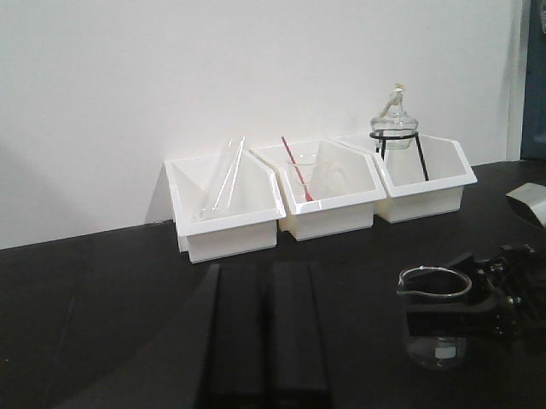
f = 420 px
**How far away does point (93, 123) sit from the point where this was shot, in inches? Just the number.**
28.0

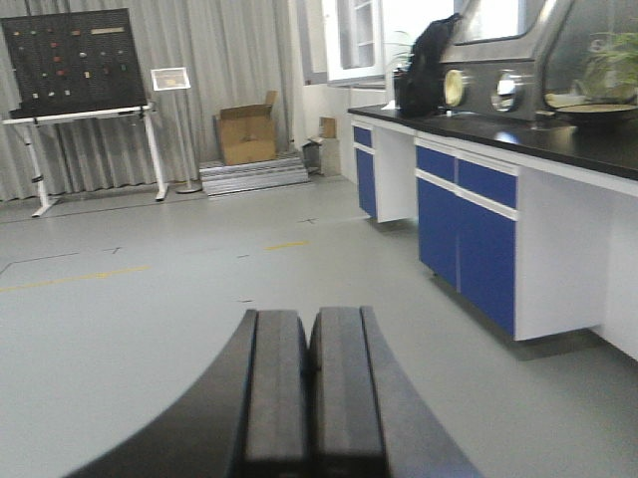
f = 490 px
**How far away does point (93, 436) sit from the point where this was shot, in inches? Just the number.**
58.9

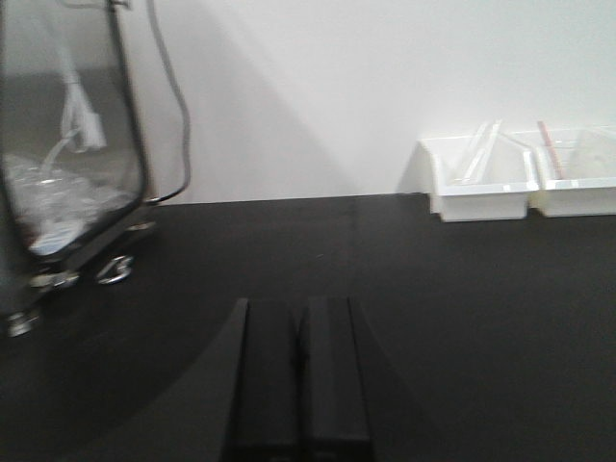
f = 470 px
**How far away does point (206, 51) sit from the point where this was shot, in inches? Just the number.**
37.8

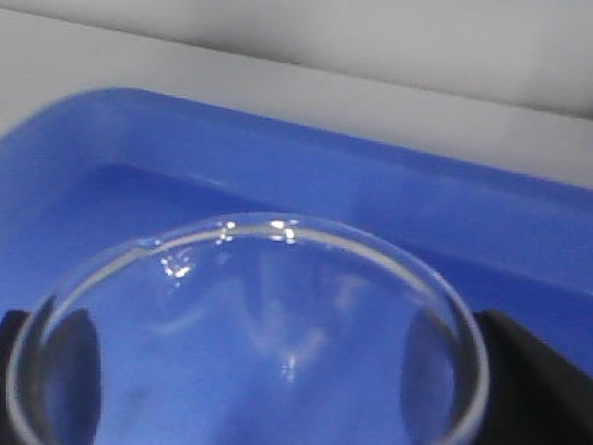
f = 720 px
**How far away does point (177, 73) sit from the point where this was shot, in inches? Just the number.**
16.9

